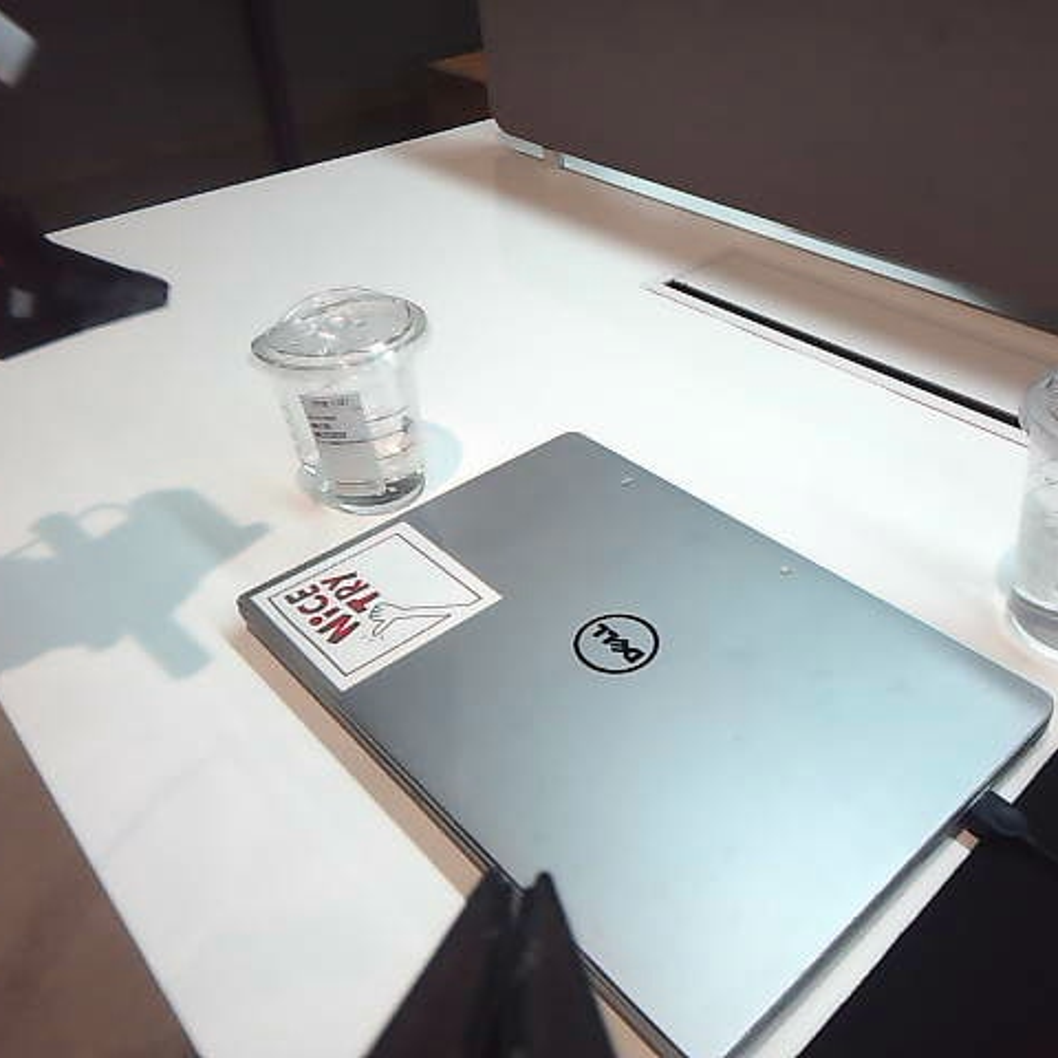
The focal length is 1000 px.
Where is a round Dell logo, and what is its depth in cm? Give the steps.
Pixel: (616, 644)
Endpoints: (574, 644), (657, 644)
Apparent size = 657 − 574 = 83 px
Actual size ≈ 3.9 cm
Distance = focal length × actual size / apparent size = 1000 × 3.9 / 83 = 47.0 cm
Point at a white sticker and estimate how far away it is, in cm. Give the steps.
Pixel: (371, 605)
Endpoints: (295, 645), (451, 558)
Apparent size = √((451 − 295)² + (645 − 558)²) = 179 px
Actual size ≈ 9.0 cm
Distance = focal length × actual size / apparent size = 1000 × 9.0 / 179 = 50.3 cm
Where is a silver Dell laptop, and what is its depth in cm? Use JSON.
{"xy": [644, 706], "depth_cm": 44.0}
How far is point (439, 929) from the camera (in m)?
0.376
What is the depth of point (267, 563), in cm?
55.7
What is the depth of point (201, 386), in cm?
72.4
